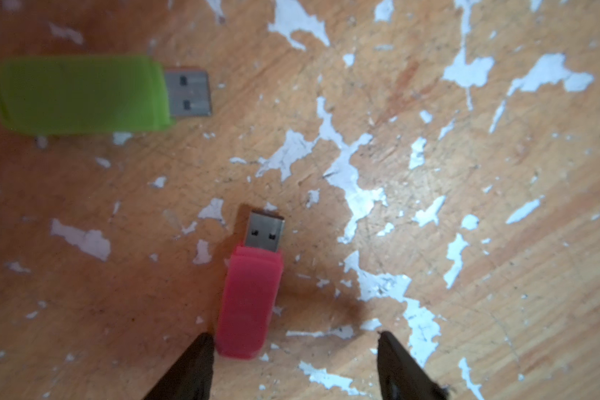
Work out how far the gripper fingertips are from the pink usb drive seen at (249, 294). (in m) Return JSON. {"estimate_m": 0.030}
